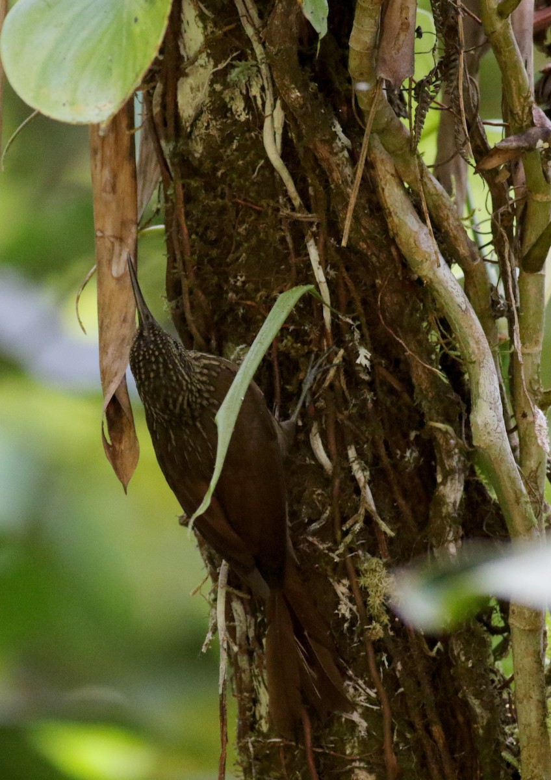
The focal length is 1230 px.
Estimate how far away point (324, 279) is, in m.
0.61
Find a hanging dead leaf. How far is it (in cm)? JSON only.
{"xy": [115, 281], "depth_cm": 59.8}
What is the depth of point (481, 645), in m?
0.59
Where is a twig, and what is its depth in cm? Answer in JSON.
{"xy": [360, 164], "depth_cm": 54.8}
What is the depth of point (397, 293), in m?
0.61
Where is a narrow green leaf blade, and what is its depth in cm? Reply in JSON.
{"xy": [245, 381], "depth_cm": 46.0}
